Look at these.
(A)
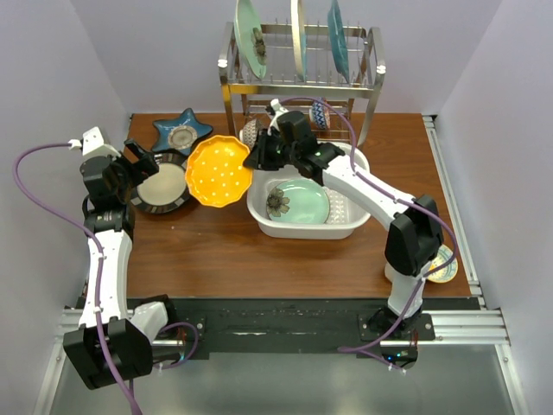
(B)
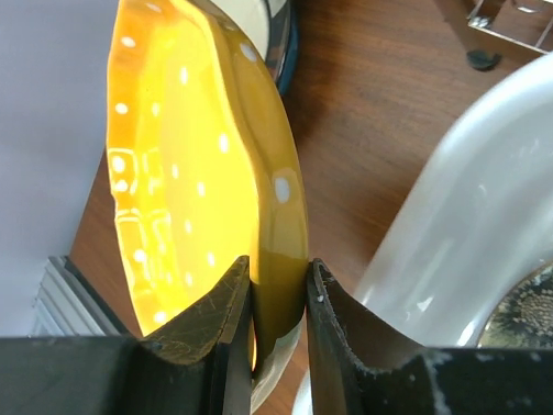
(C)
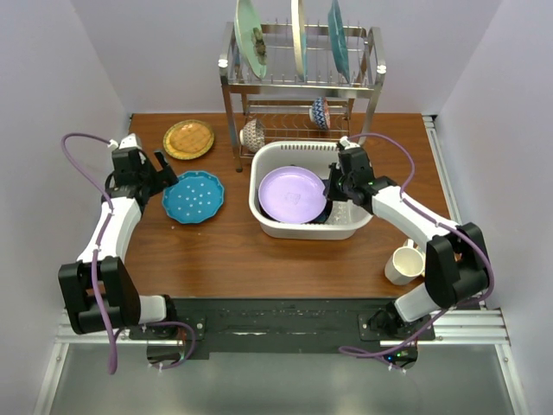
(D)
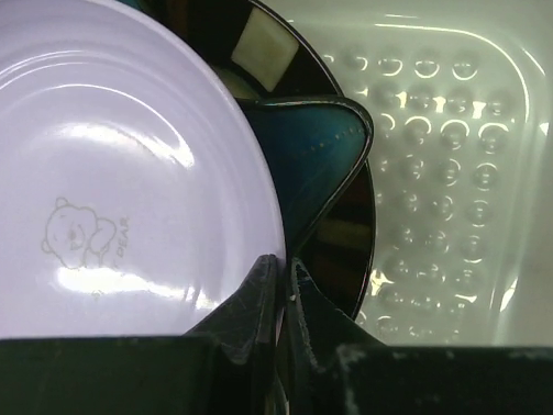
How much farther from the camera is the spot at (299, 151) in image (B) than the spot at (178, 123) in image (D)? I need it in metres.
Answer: 0.234
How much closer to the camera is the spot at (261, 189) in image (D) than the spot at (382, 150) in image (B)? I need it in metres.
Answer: 0.222
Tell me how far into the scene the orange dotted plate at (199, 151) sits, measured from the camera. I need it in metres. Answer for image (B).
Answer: 0.189
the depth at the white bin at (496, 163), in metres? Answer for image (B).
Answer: 0.194
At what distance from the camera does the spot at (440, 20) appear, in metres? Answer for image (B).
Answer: 0.335
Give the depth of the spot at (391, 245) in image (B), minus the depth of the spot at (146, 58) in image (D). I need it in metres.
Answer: 0.035
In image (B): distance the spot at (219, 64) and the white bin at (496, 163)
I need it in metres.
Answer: 0.140
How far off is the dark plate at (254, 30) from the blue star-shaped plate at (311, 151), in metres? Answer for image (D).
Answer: 0.062
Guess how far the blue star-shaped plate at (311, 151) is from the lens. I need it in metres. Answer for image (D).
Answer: 0.161
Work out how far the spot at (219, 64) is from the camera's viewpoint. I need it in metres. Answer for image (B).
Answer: 0.115
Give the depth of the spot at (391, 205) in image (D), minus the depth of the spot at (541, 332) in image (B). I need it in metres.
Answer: -0.039
